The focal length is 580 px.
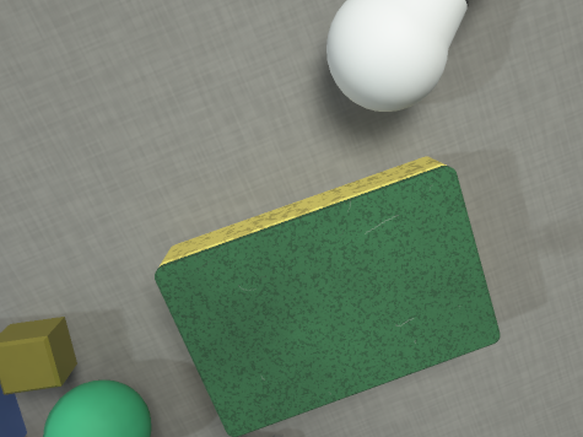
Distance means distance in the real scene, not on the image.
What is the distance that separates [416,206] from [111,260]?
12.5 centimetres

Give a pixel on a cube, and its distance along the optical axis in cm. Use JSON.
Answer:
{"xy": [33, 355], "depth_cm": 22.6}

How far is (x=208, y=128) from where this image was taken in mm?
230

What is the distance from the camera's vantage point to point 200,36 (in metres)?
0.222

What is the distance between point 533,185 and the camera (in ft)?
0.783

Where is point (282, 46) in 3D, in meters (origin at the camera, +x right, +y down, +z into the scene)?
(-0.003, -0.065, 0.224)

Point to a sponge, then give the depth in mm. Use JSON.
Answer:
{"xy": [330, 295], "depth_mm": 212}

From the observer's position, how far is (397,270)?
21.0cm

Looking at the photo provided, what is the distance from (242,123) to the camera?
23.0cm

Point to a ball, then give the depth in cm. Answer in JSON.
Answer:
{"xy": [96, 429], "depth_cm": 21.8}

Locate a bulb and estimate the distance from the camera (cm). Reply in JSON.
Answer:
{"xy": [414, 15], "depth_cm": 18.5}

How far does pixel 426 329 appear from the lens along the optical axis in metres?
0.216

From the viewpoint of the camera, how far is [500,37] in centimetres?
22.5

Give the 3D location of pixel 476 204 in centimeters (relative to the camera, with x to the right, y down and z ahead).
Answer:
(7.9, -0.6, 24.0)

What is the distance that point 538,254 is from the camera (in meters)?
0.246
